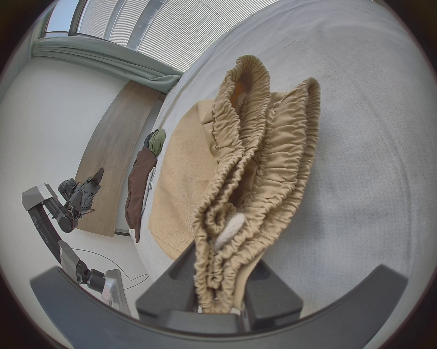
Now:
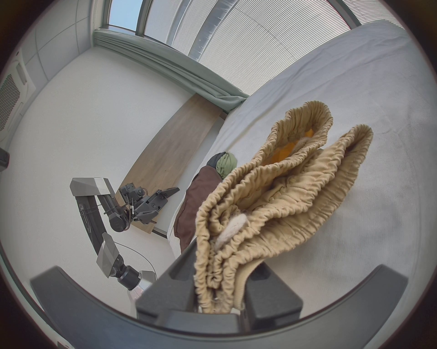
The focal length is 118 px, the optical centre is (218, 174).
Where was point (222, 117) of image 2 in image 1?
[161, 99]
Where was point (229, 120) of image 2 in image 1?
[166, 100]
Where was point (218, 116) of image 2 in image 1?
[157, 99]
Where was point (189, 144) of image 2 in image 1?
[129, 133]
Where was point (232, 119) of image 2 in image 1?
[169, 98]
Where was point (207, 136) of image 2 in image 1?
[147, 121]
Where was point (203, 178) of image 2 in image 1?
[139, 161]
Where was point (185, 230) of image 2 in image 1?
[133, 217]
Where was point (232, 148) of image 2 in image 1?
[164, 124]
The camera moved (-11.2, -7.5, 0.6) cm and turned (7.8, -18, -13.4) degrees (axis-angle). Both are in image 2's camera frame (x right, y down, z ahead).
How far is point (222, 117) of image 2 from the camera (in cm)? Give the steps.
In image 1: (161, 99)
Lens distortion: too large to triangulate
Depth by eye ≈ 134.9 cm
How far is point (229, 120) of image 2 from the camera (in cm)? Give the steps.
In image 1: (166, 100)
Lens distortion: too large to triangulate
Depth by eye ≈ 108.0 cm
